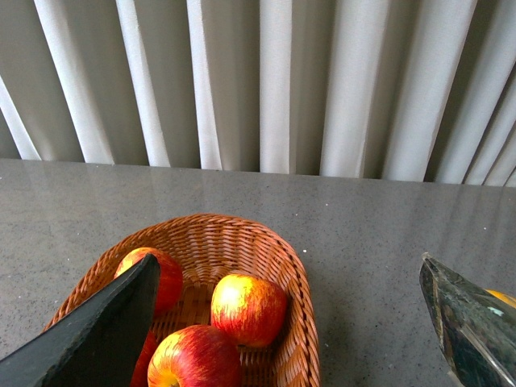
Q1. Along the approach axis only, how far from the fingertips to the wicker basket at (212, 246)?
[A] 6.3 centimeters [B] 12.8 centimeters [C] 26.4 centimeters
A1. [C] 26.4 centimeters

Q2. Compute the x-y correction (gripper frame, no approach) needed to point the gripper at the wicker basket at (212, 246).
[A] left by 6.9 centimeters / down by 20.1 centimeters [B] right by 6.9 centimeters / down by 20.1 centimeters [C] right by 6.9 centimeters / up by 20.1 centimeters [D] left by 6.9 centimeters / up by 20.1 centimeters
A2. [A] left by 6.9 centimeters / down by 20.1 centimeters

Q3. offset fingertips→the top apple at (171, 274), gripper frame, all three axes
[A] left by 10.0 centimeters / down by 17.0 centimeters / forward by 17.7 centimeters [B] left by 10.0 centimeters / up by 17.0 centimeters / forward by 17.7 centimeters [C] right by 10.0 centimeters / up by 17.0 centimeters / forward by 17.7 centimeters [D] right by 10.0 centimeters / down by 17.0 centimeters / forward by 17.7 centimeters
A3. [A] left by 10.0 centimeters / down by 17.0 centimeters / forward by 17.7 centimeters

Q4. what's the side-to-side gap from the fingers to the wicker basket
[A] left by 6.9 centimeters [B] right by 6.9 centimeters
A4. [A] left by 6.9 centimeters

